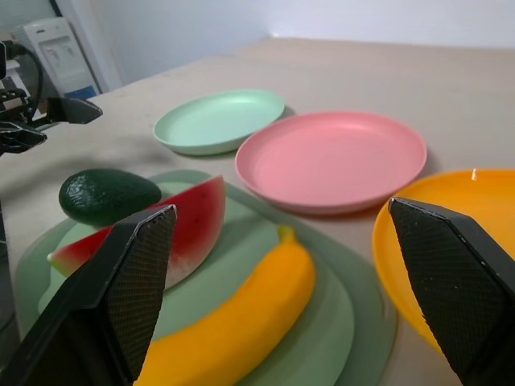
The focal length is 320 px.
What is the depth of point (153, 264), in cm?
8.0
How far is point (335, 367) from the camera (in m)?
0.16
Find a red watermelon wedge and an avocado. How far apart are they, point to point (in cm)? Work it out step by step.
Red watermelon wedge: pixel (201, 204), depth ~ 22.6 cm
Avocado: pixel (97, 197), depth ~ 27.0 cm
Gap across the image ~ 9.6 cm
Depth gap = 27.0 - 22.6 = 4.4 cm
Total distance = sqrt(gap across the image**2 + depth gap**2) = sqrt(9.6**2 + 4.4**2) = 10.6 cm
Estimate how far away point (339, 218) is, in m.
0.26
